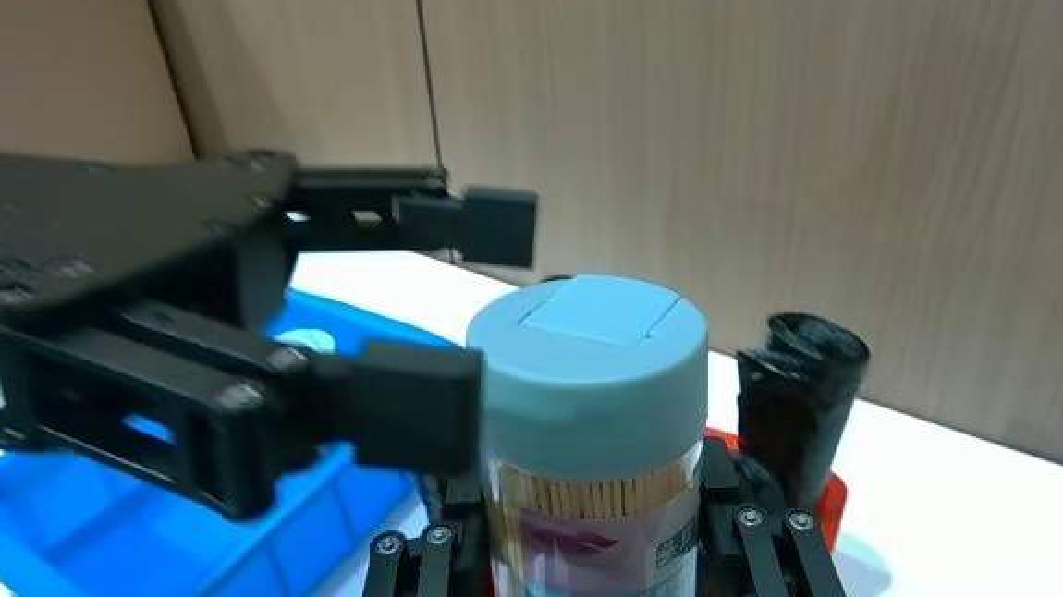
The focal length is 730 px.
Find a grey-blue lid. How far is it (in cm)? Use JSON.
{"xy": [596, 389], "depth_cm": 11.6}
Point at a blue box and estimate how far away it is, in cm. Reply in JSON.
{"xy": [152, 560], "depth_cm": 42.3}
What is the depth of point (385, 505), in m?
0.443
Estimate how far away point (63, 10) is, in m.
0.744
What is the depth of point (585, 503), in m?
0.124
